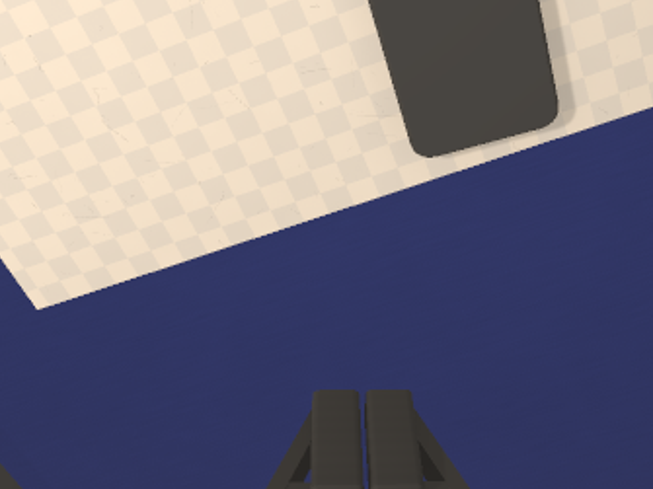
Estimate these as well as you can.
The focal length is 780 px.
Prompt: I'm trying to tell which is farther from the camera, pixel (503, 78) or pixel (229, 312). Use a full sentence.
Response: Seen from the camera, of pixel (503, 78) and pixel (229, 312) the further one is pixel (229, 312).

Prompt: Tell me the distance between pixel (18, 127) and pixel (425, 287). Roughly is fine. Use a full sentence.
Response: Measured in 3D, the distance from pixel (18, 127) to pixel (425, 287) is 9 in.

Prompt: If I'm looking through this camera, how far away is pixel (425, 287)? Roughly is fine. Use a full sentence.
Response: The photo places pixel (425, 287) at a depth of 17 in.

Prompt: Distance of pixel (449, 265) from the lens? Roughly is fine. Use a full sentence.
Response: The estimated depth of pixel (449, 265) from the camera is 17 in.

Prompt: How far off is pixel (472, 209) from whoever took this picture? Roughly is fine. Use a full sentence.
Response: In camera coordinates, pixel (472, 209) has a depth of 16 in.

